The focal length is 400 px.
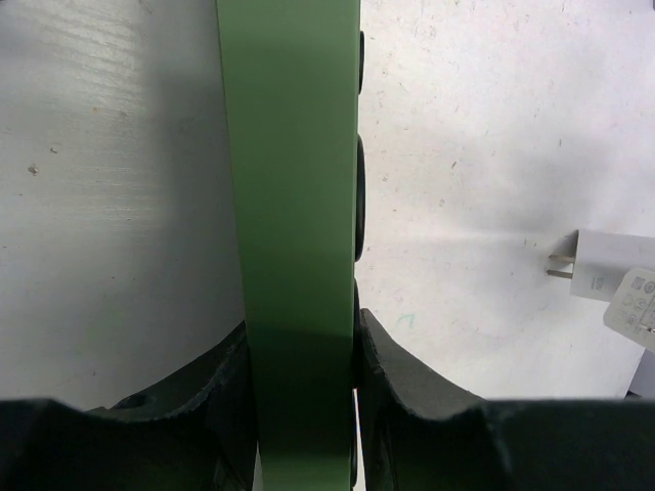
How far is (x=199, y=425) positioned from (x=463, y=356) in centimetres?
21.9

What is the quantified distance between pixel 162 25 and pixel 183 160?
0.04 metres

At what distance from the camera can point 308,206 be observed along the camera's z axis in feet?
0.30

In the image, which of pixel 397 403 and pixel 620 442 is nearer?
pixel 620 442

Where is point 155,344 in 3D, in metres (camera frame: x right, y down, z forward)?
(-0.058, 0.031, 0.129)

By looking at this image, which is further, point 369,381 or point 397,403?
point 369,381

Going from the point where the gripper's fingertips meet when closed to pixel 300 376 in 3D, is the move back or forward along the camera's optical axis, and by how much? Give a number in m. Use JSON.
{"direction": "back", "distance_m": 0.042}

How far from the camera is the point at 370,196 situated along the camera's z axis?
164 millimetres

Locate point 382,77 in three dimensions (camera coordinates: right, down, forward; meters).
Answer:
(0.018, -0.065, 0.149)

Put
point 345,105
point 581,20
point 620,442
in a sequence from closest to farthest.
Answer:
1. point 620,442
2. point 345,105
3. point 581,20

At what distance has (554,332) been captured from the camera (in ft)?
1.09

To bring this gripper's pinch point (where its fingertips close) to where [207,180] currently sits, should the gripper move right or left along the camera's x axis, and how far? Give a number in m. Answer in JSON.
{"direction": "left", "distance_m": 0.031}

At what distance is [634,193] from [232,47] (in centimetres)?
38.3

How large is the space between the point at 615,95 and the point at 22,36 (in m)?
0.32

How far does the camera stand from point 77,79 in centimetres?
9.6

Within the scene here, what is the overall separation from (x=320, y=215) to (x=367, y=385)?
41 mm

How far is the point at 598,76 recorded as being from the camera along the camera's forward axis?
0.24 metres

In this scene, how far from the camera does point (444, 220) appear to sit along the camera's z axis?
0.20 metres

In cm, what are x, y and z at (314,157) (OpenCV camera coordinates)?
(-0.4, -2.0, 8.7)

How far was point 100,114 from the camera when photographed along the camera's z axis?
0.10 m

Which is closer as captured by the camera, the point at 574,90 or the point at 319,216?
the point at 319,216

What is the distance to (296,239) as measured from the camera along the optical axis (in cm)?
9.4

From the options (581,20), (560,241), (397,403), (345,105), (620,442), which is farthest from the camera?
(560,241)

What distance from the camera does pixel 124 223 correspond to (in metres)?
0.11

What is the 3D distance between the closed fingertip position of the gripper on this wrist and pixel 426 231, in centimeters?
7.6

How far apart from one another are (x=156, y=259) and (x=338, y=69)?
0.259 feet

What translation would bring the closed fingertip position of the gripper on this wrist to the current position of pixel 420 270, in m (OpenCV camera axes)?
(0.051, -0.014, 0.051)
